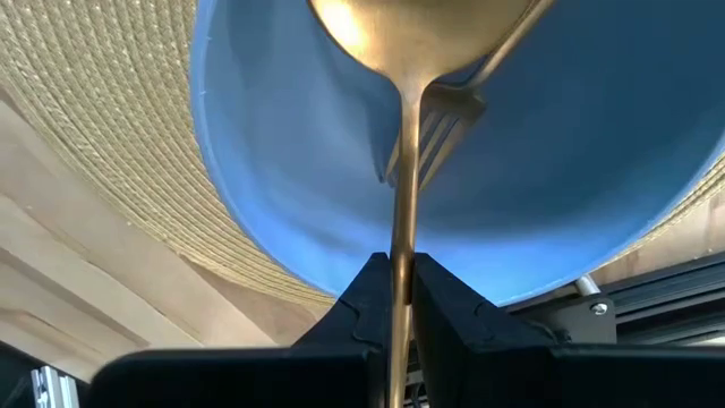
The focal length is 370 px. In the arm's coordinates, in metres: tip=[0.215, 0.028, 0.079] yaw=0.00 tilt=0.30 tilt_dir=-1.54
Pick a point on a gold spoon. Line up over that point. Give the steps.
Gold spoon: pixel (414, 39)
Where the gripper would land: (391, 140)
Gap right in the picture ≈ 0.002 m
Gap up in the picture ≈ 0.055 m
Picture right, in the arm's axes = (cos(yaw), sin(yaw)) = (cos(0.00), sin(0.00)) = (1.000, 0.000)
Picture up, in the arm's axes = (-sin(yaw), cos(yaw)) = (0.000, 1.000)
Move = gap right * picture right + gap up * picture up = 0.002 * (1.000, 0.000) + 0.055 * (0.000, 1.000) = (0.002, 0.055) m
New position = tip + move = (0.215, 0.028) + (0.002, 0.055) = (0.217, 0.083) m
Distance to move = sqrt(0.002^2 + 0.055^2) = 0.055 m
Lined up already (within 0.02 m)? 0.055 >= 0.02, so no
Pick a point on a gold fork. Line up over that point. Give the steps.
Gold fork: pixel (454, 105)
Where the gripper would land: (391, 140)
Gap right in the picture ≈ 0.026 m
Gap up in the picture ≈ 0.019 m
Picture right, in the arm's axes = (cos(yaw), sin(yaw)) = (cos(0.00), sin(0.00)) = (1.000, 0.000)
Picture up, in the arm's axes = (-sin(yaw), cos(yaw)) = (0.000, 1.000)
Move = gap right * picture right + gap up * picture up = 0.026 * (1.000, 0.000) + 0.019 * (0.000, 1.000) = (0.026, 0.019) m
New position = tip + move = (0.215, 0.028) + (0.026, 0.019) = (0.241, 0.047) m
Distance to move = sqrt(0.026^2 + 0.019^2) = 0.032 m
Lined up already (within 0.02 m)? 0.032 >= 0.02, so no
